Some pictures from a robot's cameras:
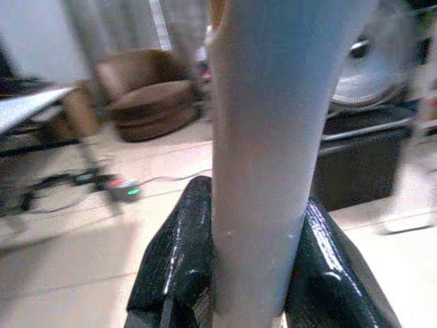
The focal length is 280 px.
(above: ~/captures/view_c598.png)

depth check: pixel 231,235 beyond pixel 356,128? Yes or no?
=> No
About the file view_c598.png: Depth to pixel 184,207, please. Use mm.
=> 70
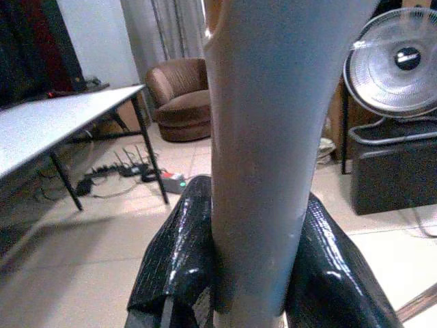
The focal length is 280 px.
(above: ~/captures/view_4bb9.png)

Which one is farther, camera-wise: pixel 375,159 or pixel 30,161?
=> pixel 375,159
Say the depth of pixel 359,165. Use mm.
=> 1057
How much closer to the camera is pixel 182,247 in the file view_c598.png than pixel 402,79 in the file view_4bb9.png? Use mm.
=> 981
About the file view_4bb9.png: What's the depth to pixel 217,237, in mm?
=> 63
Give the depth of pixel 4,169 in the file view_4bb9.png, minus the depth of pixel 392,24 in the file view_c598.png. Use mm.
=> -351
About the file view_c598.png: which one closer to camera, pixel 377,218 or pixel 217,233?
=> pixel 217,233
